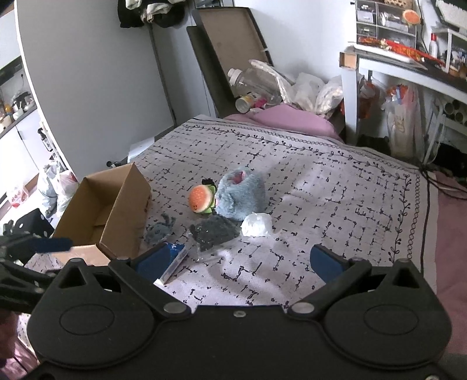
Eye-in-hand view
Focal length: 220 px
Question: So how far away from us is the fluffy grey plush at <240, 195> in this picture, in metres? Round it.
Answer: 0.35 m

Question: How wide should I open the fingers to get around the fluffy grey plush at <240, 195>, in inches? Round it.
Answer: 3 in

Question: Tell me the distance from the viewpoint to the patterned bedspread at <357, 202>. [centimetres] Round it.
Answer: 36 cm

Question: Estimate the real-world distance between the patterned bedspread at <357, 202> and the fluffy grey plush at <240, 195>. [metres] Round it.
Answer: 0.21 m

